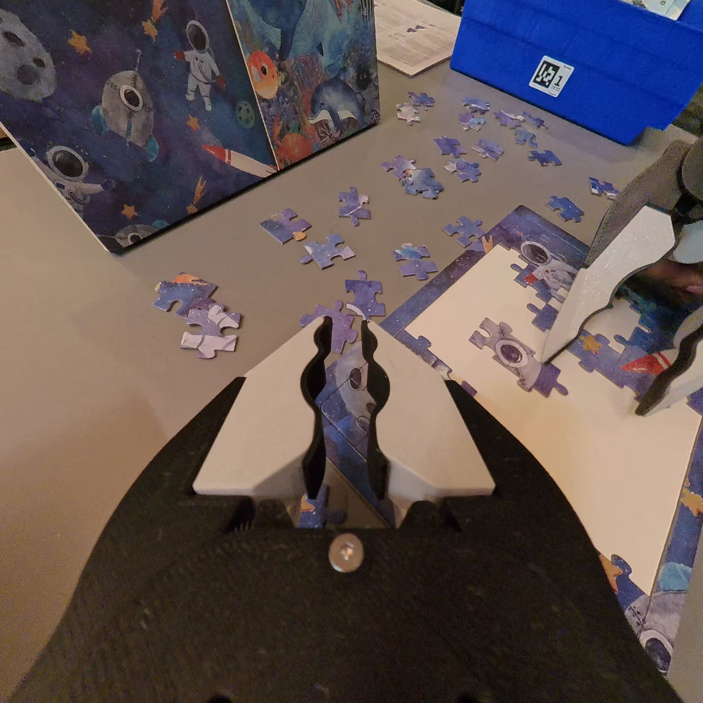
### Nearer to camera: the spot at (73,233), or the grey desk @ (95,380)?
the grey desk @ (95,380)

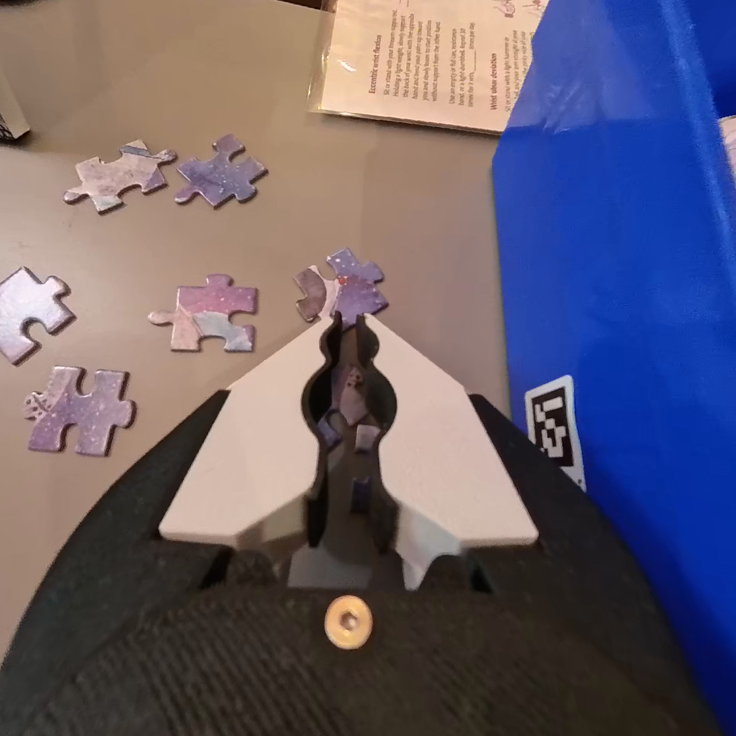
### Nearer to camera: the blue bin @ (616,238), or the spot at (338,520)?
the blue bin @ (616,238)

